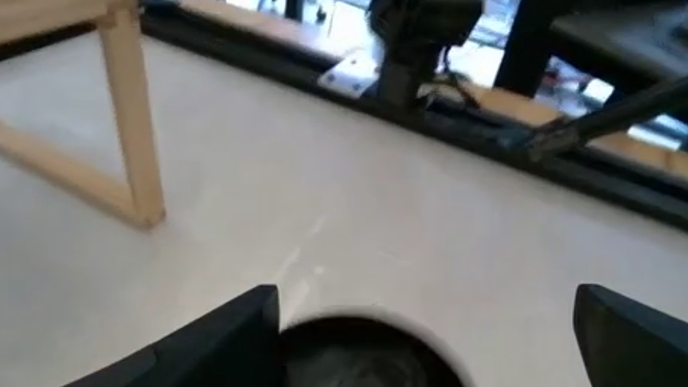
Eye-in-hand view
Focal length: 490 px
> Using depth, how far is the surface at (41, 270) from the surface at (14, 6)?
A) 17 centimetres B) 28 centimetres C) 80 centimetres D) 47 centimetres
A)
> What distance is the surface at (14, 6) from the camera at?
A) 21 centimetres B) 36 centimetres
A)
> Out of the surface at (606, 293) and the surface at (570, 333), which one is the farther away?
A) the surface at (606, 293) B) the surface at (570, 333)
B)
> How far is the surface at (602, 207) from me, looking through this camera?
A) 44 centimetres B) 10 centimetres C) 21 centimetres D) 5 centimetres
A)
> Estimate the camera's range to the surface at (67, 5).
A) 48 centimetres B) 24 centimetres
B)
